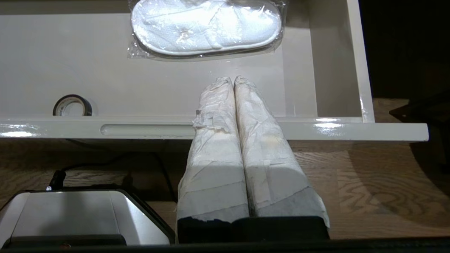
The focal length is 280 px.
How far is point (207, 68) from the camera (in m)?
0.52
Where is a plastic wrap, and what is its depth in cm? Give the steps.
Position in the image: (193, 23)
Endpoints: (131, 21), (284, 18)
Size in the image = √((284 - 131)² + (21 - 18)²) = 153 px
Actual size ≈ 28.3 cm
Distance from the camera = focal length × actual size / size in the image = 280 × 28.3 / 153 = 51.8 cm
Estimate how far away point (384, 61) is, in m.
0.93
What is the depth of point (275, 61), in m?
0.52
